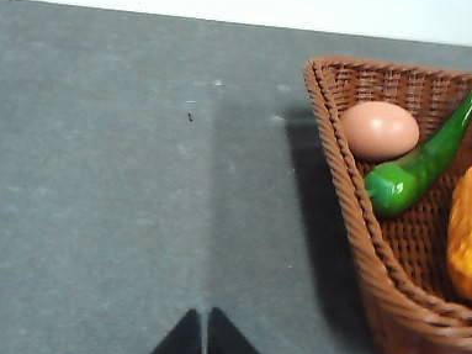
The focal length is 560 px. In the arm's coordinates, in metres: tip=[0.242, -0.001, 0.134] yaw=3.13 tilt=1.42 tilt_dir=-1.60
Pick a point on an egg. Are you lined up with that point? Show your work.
Egg: at (380, 131)
Going straight down, the gripper lands: below the picture
Gap right in the picture ≈ 0.131 m
Gap up in the picture ≈ 0.278 m
Picture right, in the arm's axes = (cos(yaw), sin(yaw)) = (cos(3.13), sin(3.13)) = (-1.000, 0.012)
Picture up, in the arm's axes = (-sin(yaw), cos(yaw)) = (-0.012, -1.000)
Move = gap right × picture right + gap up × picture up = 0.131 × (-1.000, 0.012) + 0.278 × (-0.012, -1.000) = (-0.134, -0.276) m
Target = tip + move = (0.242, -0.001) + (-0.134, -0.276) = (0.108, -0.277) m
Distance to move = √((-0.134)² + (-0.276)²) = 0.307 m
Lined up (within 0.02 m)? 0.307 ≥ 0.02, so no
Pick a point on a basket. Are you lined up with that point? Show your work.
Basket: at (381, 264)
Going straight down, the gripper lands: below the picture
Gap right in the picture ≈ 0.079 m
Gap up in the picture ≈ 0.099 m
Picture right, in the arm's axes = (cos(yaw), sin(yaw)) = (cos(3.13), sin(3.13)) = (-1.000, 0.012)
Picture up, in the arm's axes = (-sin(yaw), cos(yaw)) = (-0.012, -1.000)
Move = gap right × picture right + gap up × picture up = 0.079 × (-1.000, 0.012) + 0.099 × (-0.012, -1.000) = (-0.080, -0.098) m
Target = tip + move = (0.242, -0.001) + (-0.080, -0.098) = (0.162, -0.099) m
Distance to move = √((-0.080)² + (-0.098)²) = 0.127 m
Lined up (within 0.02 m)? 0.127 ≥ 0.02, so no
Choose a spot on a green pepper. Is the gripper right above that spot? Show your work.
Green pepper: at (418, 168)
Going straight down, the gripper lands: below the picture
Gap right in the picture ≈ 0.143 m
Gap up in the picture ≈ 0.229 m
Picture right, in the arm's axes = (cos(yaw), sin(yaw)) = (cos(3.13), sin(3.13)) = (-1.000, 0.012)
Picture up, in the arm's axes = (-sin(yaw), cos(yaw)) = (-0.012, -1.000)
Move = gap right × picture right + gap up × picture up = 0.143 × (-1.000, 0.012) + 0.229 × (-0.012, -1.000) = (-0.146, -0.227) m
Target = tip + move = (0.242, -0.001) + (-0.146, -0.227) = (0.096, -0.228) m
Distance to move = √((-0.146)² + (-0.227)²) = 0.270 m
Lined up (within 0.02 m)? 0.270 ≥ 0.02, so no
